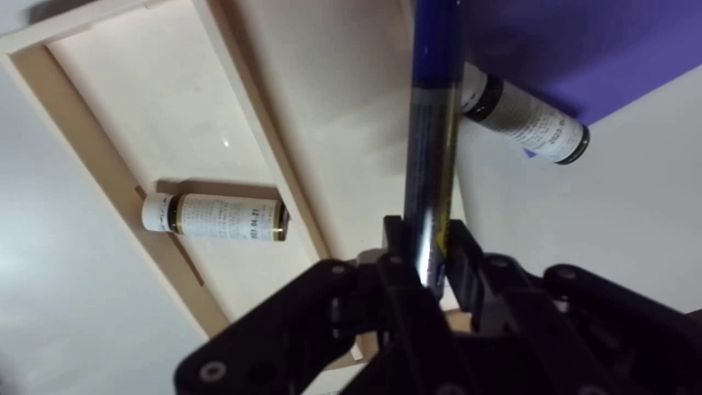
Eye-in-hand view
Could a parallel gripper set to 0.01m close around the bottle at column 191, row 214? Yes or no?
No

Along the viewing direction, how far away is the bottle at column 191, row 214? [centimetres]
22.1cm

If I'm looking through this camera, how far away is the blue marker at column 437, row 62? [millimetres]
134mm

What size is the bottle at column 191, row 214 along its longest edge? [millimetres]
79mm

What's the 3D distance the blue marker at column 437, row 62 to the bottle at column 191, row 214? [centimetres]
15.5cm

